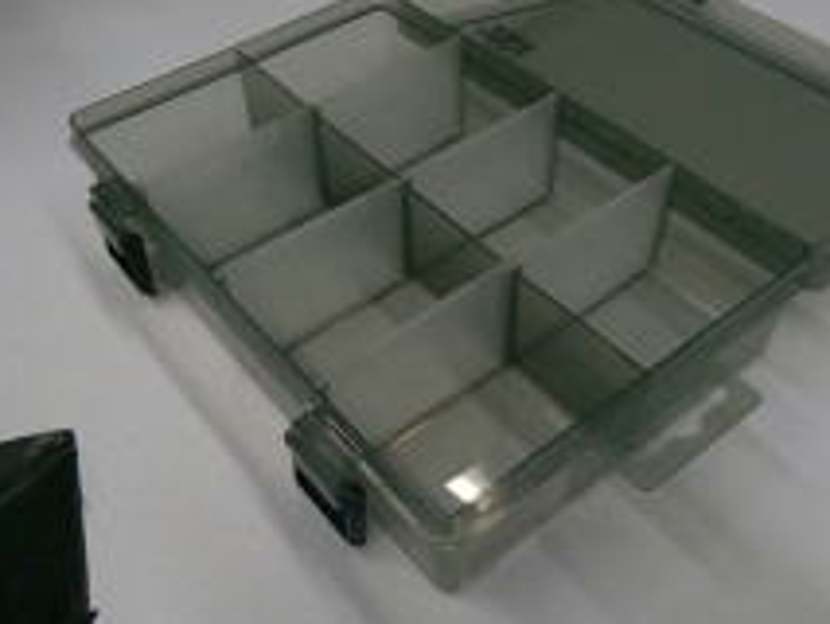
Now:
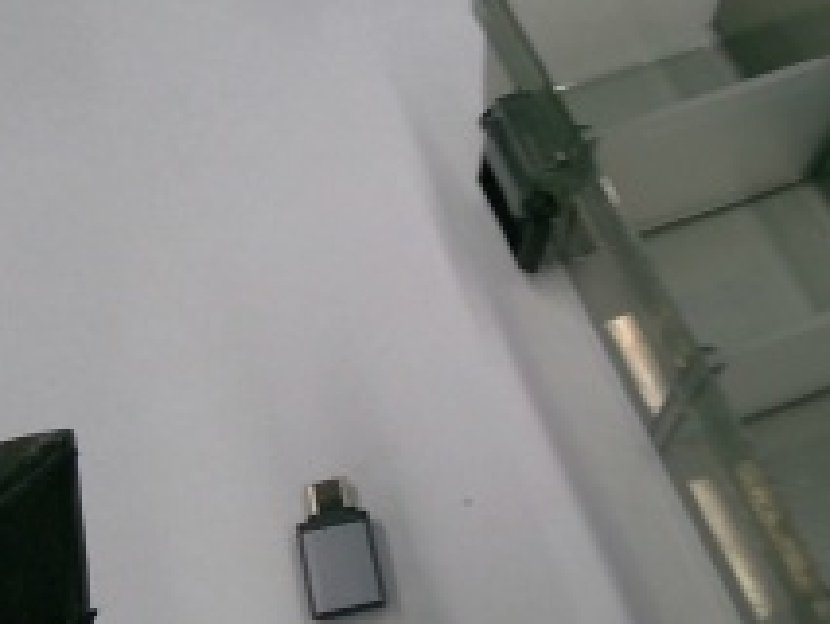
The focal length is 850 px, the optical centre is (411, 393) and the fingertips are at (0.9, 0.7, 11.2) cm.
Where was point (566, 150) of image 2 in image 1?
[132, 203]
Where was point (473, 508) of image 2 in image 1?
[134, 441]
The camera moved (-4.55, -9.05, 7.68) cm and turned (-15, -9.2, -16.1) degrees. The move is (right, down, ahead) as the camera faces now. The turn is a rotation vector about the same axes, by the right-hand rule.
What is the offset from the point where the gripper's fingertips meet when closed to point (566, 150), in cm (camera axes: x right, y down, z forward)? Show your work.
Match in image 1: (132, 203)
Lens distortion: small
With the camera's turn undone = (132, 203) rotated by (15, 9.2, 16.1) degrees = (354, -96)
Shift in y = -96 − 150 = -246 px
Pixels from centre = -96 − 393 = -489 px
Depth = (focal length × move down − pixels from centre × move ahead) ÷ shift = (850 × (-9.05) − (-489) × 7.68) ÷ (-246) = (-7692.5 − (-3755.52)) ÷ (-246) = -3936.98 ÷ (-246) = 16.0 cm
Right of the camera = (x − centre x) × depth ÷ focal length = (566 − 411) × 16.0 ÷ 850 = 2.9 cm
Down from the camera = (y − centre y) × depth ÷ focal length = (150 − 393) × 16.0 ÷ 850 = -4.6 cm
Offset = (right, down, depth) − fingertips = (2.9, -4.6, 16.0) − (0.9, 0.7, 11.2) = (2.0, -5.3, 4.8) cm
Between the fingers? no
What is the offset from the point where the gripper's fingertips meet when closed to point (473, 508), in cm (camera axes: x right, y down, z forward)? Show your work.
Match in image 1: (134, 441)
Lens distortion: small
With the camera's turn undone = (134, 441) rotated by (15, 9.2, 16.1) degrees = (300, 161)
Shift in y = 161 − 508 = -347 px
Pixels from centre = 161 − 393 = -232 px
Depth = (focal length × move down − pixels from centre × move ahead) ÷ shift = (850 × (-9.05) − (-232) × 7.68) ÷ (-347) = (-7692.5 − (-1781.76)) ÷ (-347) = -5910.74 ÷ (-347) = 17.0 cm
Right of the camera = (x − centre x) × depth ÷ focal length = (473 − 411) × 17.0 ÷ 850 = 1.2 cm
Down from the camera = (y − centre y) × depth ÷ focal length = (508 − 393) × 17.0 ÷ 850 = 2.3 cm
Offset = (right, down, depth) − fingertips = (1.2, 2.3, 17.0) − (0.9, 0.7, 11.2) = (0.3, 1.6, 5.8) cm
Between the fingers? no
